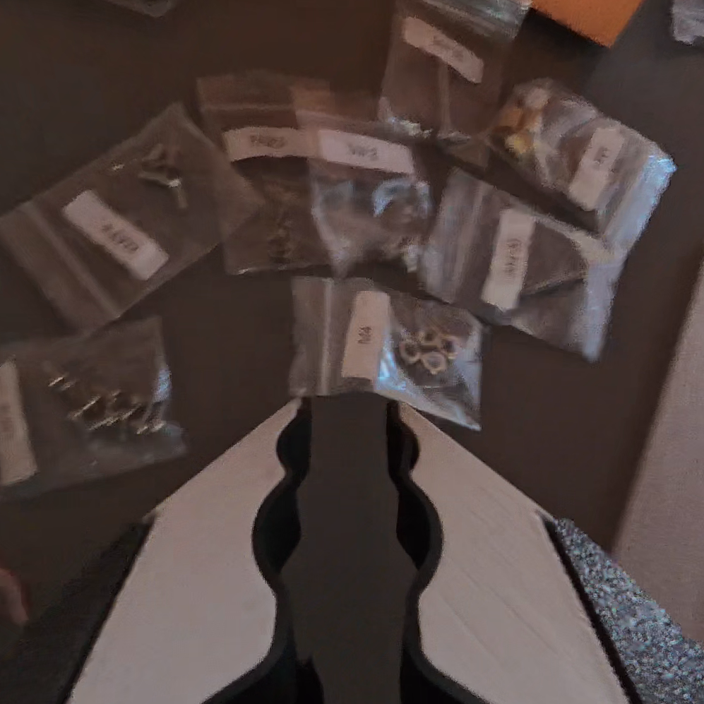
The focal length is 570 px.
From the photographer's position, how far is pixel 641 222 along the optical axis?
0.198 m

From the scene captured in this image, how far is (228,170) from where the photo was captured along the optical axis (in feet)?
0.592

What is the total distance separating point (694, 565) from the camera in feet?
0.523

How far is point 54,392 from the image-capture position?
0.493 feet

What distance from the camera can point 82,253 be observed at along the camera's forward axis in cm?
16.5

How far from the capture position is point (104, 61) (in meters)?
0.187

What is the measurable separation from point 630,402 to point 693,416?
0.021m

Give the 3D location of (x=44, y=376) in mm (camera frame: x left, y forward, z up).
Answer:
(81, 152, -9)

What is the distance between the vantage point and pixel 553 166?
19.8cm

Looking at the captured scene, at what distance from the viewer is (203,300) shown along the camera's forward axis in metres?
0.167

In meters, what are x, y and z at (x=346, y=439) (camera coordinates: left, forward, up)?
(0.001, 0.158, -0.027)

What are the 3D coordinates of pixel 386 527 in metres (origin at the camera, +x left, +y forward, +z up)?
(-0.010, 0.151, -0.051)

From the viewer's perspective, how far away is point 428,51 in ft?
0.660
